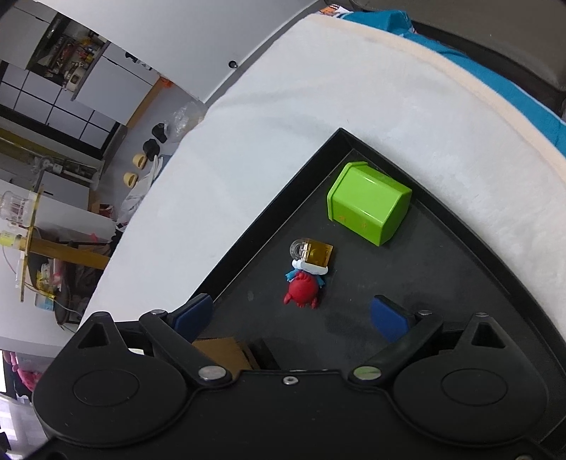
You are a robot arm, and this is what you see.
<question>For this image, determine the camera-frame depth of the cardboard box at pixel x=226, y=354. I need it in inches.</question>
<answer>Around 7.8 inches.</answer>
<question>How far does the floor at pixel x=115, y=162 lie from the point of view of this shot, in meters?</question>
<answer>Around 1.938 meters.</answer>
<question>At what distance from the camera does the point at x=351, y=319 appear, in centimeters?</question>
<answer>Around 19.9 centimeters.</answer>
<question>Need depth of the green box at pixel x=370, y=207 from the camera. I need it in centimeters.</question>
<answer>Around 17.0 centimeters.</answer>
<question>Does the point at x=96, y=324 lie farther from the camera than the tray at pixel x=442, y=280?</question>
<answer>No.</answer>
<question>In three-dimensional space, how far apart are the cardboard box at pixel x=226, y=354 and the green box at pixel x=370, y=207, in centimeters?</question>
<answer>Around 16.1 centimeters.</answer>
